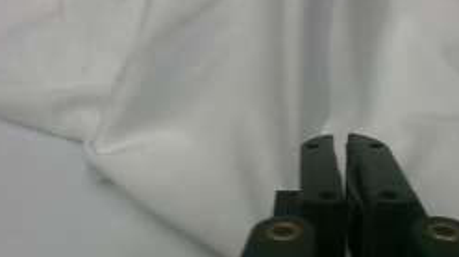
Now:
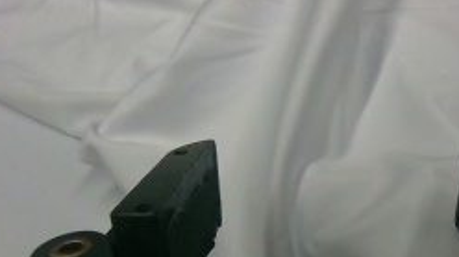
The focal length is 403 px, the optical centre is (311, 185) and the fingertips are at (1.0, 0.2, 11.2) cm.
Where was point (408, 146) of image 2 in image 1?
[425, 107]
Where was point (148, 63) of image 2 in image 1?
[128, 42]
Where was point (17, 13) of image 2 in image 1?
out of view
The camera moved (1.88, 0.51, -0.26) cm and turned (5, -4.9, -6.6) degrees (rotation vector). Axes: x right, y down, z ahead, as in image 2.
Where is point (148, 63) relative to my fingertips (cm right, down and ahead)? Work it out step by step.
Match in image 1: (128, 42)
Lens distortion: small
Corrected for the turn = (128, 42) rotated by (-5, 4.9, 6.6) degrees = (187, 68)
Disparity in x = 187 - 148 = 39 px
Pixels from centre = 187 - 311 = -124 px
Depth = (focal length * move right - pixels from centre * move ahead) / disparity = (403 * 1.88 - (-124) * (-0.26)) / 39 = (757.64 - 32.24) / 39 = 725.4 / 39 = 18.6 cm
Right of the camera = (x - centre x) * depth / focal length = (148 - 311) * 18.6 / 403 = -7.5 cm
Down from the camera = (y - centre y) * depth / focal length = (63 - 185) * 18.6 / 403 = -5.6 cm
From the fingertips = (right, down, depth) - fingertips = (-7.5, -5.6, 18.6) - (1.0, 0.2, 11.2) = (-8.5, -5.8, 7.4) cm
Is that point where the fingertips would close? no
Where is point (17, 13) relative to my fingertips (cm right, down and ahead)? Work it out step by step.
Match in image 1: out of view, so can't triangulate
Depth ~ 20.3 cm
Right of the camera ~ -15.0 cm
Down from the camera ~ -8.7 cm
From the fingertips = (right, down, depth) - fingertips = (-15.0, -8.7, 20.3) - (1.0, 0.2, 11.2) = (-16.0, -8.9, 9.1) cm
Is that point where the fingertips would close? no
